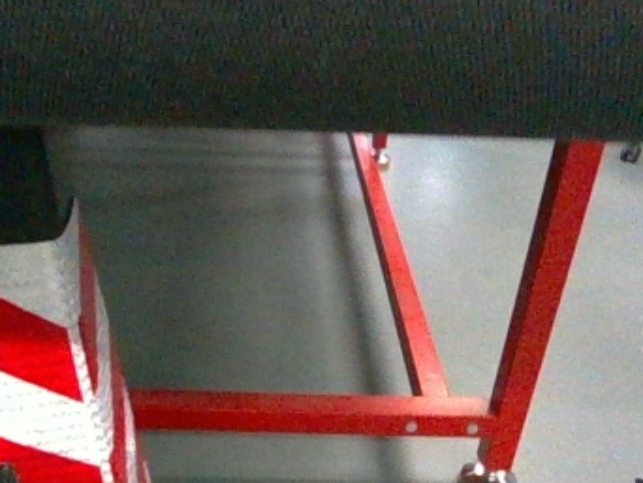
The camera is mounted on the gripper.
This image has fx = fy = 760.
**How far is the surface at (395, 262) from me, looking through this camera? Answer in a sentence.**
The photo places the surface at (395, 262) at a depth of 1287 mm.

**Pick the farther one: the surface at (615, 76) or the surface at (32, 320). Answer in a sentence.**
Between the surface at (615, 76) and the surface at (32, 320), the object deeper in the scene is the surface at (32, 320).

**Camera distance of the surface at (277, 47)? Answer in a sentence.**
From the viewpoint of this photo, the surface at (277, 47) is 163 mm away.

**Which has the larger distance to the camera, the surface at (557, 166) or the surface at (472, 427)? Answer in a sentence.**
Given the surface at (557, 166) and the surface at (472, 427), the farther one from the lens is the surface at (472, 427).

**How far apart, point to point, are the surface at (360, 51) and the surface at (277, 47)? Answer in a sentence.**
The segment joining the surface at (360, 51) and the surface at (277, 47) has a length of 18 mm.

**what's the real distance the surface at (557, 166) to the surface at (615, 76)
Answer in a sentence.**
Going straight from the surface at (557, 166) to the surface at (615, 76) covers 669 mm.

